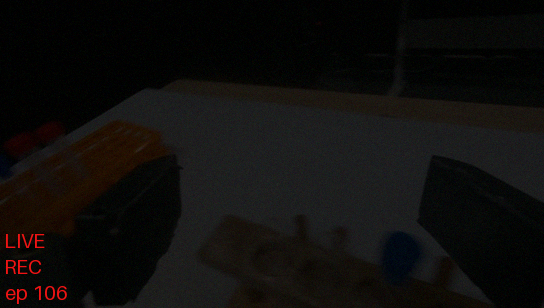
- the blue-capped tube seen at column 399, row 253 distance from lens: 11 centimetres
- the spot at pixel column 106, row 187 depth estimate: 34 centimetres
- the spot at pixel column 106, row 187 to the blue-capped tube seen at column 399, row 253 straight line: 34 centimetres
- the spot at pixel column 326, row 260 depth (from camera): 15 centimetres
